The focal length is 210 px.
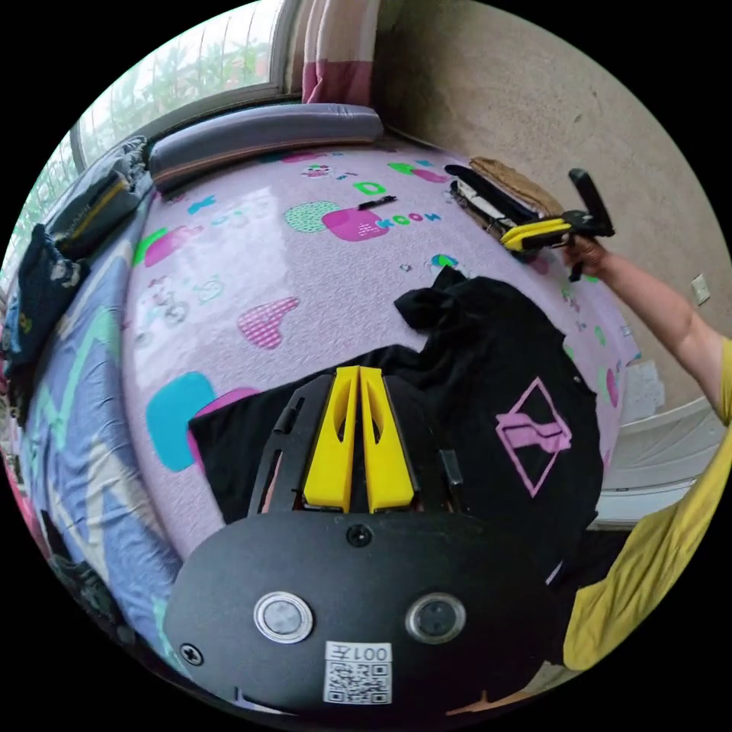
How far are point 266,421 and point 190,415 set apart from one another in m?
0.13

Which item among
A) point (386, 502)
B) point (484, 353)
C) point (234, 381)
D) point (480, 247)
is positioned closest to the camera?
point (386, 502)

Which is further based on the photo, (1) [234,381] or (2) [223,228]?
(2) [223,228]

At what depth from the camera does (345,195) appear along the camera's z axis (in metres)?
0.47

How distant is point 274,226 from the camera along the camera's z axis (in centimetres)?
39.6

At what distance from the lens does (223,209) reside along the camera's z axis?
1.369 ft

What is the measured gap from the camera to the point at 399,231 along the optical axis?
0.45 meters

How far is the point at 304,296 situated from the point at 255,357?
133mm

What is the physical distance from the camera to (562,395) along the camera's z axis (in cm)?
34.2

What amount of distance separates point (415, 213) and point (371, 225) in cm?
15.7

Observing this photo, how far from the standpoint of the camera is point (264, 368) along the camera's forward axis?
29.5 centimetres

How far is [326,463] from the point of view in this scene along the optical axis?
71 mm

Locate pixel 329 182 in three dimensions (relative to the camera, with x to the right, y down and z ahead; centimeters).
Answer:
(-12.6, -57.8, 49.3)

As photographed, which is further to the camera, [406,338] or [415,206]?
[415,206]

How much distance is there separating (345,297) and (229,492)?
0.35 meters

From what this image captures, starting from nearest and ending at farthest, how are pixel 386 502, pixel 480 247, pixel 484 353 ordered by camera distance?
1. pixel 386 502
2. pixel 484 353
3. pixel 480 247

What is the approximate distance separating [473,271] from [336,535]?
1.802 ft

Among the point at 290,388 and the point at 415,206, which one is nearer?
the point at 290,388

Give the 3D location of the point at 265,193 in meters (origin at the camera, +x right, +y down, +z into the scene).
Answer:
(-0.307, -0.524, 0.450)

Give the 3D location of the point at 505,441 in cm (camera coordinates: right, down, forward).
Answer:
(22.3, 11.5, 30.0)

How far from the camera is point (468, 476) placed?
0.27 meters

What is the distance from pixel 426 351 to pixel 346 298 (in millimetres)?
163

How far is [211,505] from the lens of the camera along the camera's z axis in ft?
0.71
